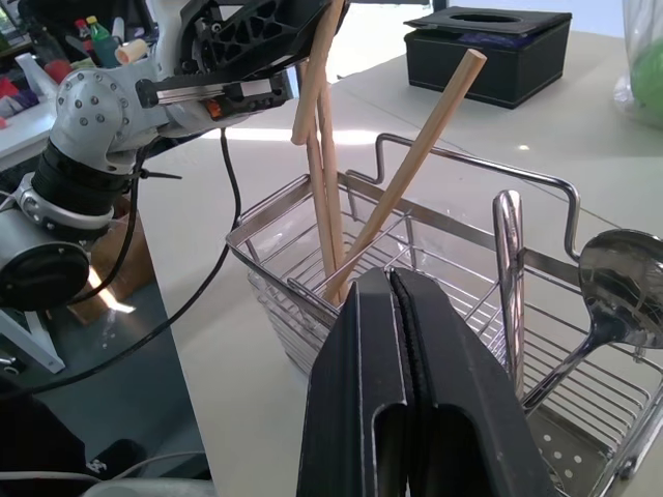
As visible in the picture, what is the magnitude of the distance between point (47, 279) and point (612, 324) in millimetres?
341

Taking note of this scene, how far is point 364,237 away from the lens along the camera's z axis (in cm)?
21.4

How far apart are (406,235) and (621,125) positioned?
39.2 centimetres

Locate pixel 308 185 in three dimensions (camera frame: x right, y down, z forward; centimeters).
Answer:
(-1.2, -3.7, 24.8)

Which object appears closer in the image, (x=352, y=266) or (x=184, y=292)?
(x=352, y=266)

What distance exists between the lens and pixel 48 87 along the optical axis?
1251 millimetres

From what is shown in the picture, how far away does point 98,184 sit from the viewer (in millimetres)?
289

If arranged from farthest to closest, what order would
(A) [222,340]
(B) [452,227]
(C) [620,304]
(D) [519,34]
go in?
(D) [519,34] → (A) [222,340] → (B) [452,227] → (C) [620,304]

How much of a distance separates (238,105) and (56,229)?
172mm

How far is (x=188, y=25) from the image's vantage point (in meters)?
0.207

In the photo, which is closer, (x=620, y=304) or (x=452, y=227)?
(x=620, y=304)

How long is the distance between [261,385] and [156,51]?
0.240 m

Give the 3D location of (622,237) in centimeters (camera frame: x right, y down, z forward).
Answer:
(10.3, -0.3, 14.2)

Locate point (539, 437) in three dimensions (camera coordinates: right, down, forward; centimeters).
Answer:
(12.5, 11.3, 23.9)

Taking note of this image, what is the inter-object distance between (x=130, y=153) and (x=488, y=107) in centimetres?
49.3

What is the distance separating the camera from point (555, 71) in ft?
1.957

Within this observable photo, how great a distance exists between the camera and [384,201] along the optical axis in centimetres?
19.7

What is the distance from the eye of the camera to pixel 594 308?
16.1cm

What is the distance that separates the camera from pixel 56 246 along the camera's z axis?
288mm

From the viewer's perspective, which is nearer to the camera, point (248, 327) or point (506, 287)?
point (506, 287)

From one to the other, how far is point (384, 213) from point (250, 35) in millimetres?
102

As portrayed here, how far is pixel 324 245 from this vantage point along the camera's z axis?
10.13 inches

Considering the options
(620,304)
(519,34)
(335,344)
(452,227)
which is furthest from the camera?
(519,34)
